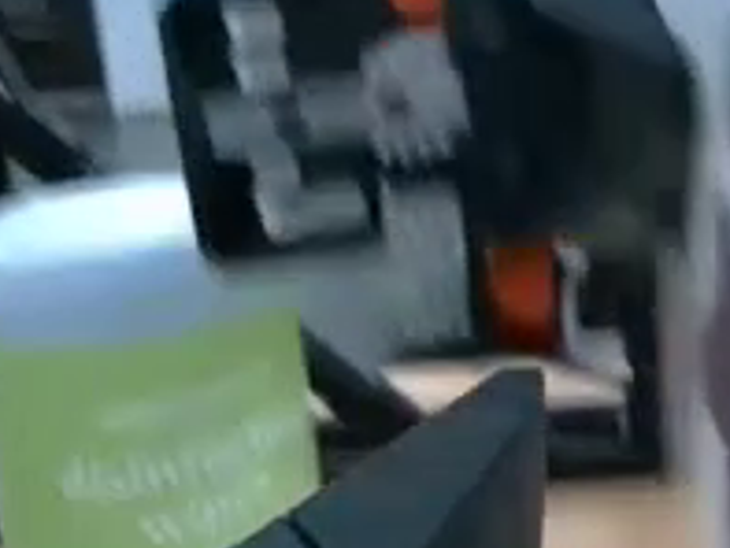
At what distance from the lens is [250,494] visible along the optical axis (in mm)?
424

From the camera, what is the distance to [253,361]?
418 mm

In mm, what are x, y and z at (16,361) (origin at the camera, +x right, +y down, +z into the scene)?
(-102, 26, 406)

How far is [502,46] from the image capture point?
0.716 feet

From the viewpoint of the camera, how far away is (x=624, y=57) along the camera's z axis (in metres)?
0.189

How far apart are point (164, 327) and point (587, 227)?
0.207 meters

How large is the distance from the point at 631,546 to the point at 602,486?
6.6cm

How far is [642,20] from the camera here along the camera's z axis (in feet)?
0.630

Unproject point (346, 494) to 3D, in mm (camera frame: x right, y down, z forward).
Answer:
(-1, 14, 81)

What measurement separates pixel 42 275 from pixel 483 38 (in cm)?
21.5

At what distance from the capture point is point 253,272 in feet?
0.815

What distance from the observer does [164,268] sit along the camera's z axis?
0.397m

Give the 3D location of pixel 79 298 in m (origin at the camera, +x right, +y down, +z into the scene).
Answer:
(-0.082, 0.007, 0.395)

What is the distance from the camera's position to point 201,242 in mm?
246

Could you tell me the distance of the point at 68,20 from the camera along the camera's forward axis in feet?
18.059

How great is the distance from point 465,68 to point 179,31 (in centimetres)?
5.5
